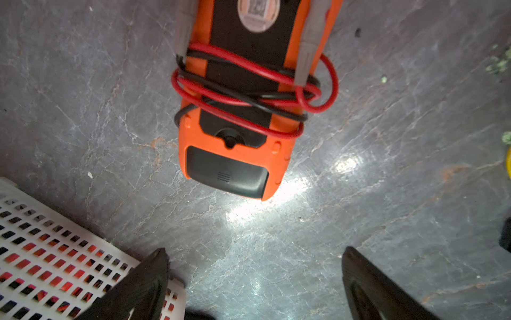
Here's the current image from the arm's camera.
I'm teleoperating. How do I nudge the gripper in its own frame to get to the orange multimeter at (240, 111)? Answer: 0.3 inches left, 2.5 inches up and 1.5 inches forward.
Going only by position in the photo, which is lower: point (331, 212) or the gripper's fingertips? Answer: The gripper's fingertips.
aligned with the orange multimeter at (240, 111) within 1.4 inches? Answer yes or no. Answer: No.
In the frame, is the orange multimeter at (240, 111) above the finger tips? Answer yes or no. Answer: Yes.
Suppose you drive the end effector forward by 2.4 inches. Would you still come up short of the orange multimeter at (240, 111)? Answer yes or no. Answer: No.
